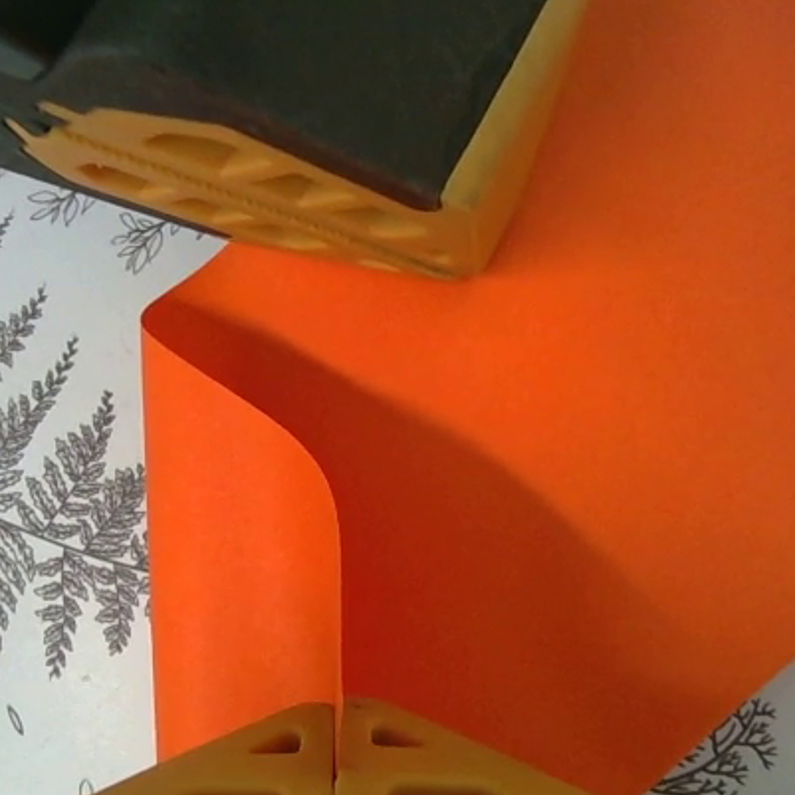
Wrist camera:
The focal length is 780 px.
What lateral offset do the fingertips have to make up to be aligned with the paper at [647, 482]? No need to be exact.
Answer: Maybe 0.04 m to the right.
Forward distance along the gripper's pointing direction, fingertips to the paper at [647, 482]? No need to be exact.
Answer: 0.02 m.
